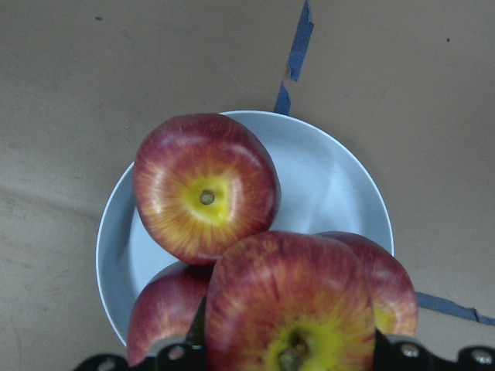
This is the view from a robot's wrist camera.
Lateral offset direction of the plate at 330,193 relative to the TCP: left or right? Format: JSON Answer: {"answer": "right"}
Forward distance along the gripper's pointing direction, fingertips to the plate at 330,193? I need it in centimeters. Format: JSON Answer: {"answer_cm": 8.2}
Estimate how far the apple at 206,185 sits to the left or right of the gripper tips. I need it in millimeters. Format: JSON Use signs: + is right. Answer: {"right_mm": -32}
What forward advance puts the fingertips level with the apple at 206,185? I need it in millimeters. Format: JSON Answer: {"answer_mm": 11}
